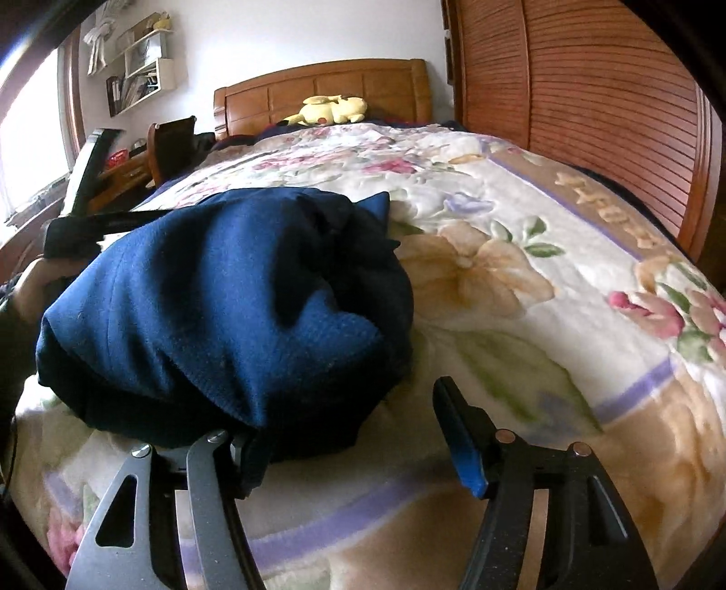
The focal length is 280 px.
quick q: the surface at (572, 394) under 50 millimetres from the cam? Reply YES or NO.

NO.

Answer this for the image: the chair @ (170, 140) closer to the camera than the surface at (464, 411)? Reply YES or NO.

NO.

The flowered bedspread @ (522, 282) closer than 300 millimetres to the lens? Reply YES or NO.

YES.

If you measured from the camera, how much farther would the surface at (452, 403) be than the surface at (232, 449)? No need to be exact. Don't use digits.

Twenty-one millimetres.

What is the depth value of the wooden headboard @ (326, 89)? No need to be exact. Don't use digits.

One thousand three hundred thirty-six millimetres.

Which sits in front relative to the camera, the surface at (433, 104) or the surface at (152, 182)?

The surface at (152, 182).

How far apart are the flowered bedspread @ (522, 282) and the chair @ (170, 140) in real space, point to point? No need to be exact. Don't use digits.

One thousand five hundred ninety-two millimetres.

